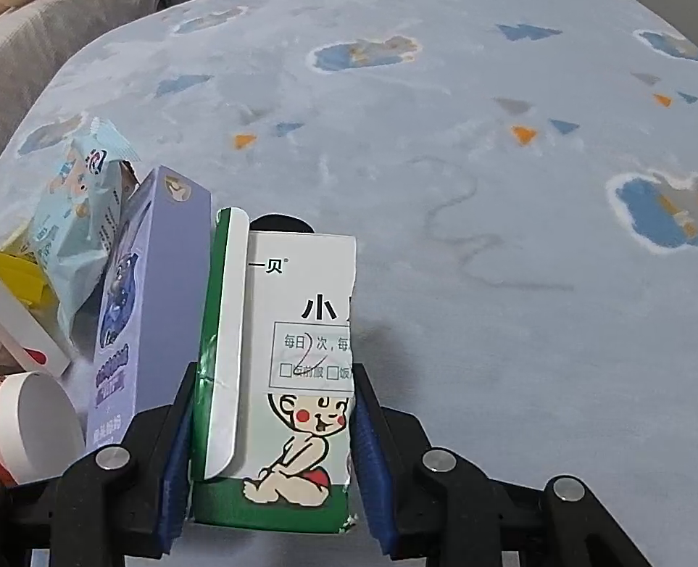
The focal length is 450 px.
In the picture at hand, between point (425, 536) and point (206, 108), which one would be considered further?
point (206, 108)

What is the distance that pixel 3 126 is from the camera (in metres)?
0.562

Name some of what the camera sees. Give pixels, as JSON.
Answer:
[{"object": "black band", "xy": [283, 221]}]

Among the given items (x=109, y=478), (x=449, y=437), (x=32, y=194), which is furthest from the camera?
(x=32, y=194)

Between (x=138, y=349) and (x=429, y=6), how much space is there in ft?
1.230

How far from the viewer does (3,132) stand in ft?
1.840

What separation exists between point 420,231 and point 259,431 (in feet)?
0.434

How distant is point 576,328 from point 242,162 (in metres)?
0.200

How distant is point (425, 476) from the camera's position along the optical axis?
0.076 meters

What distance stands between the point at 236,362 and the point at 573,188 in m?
0.187

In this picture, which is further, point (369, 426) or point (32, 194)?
point (32, 194)

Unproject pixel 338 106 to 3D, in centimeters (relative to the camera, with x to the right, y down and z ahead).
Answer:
(-0.5, -11.2, 26.9)

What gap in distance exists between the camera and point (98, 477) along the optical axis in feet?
0.212

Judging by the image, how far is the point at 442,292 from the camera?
0.183 m

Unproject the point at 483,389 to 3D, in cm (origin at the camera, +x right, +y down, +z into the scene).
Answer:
(5.1, 3.9, 15.7)

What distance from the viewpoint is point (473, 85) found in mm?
263

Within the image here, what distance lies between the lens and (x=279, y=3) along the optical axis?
0.403 metres

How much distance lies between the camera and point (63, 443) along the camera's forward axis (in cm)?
13.9
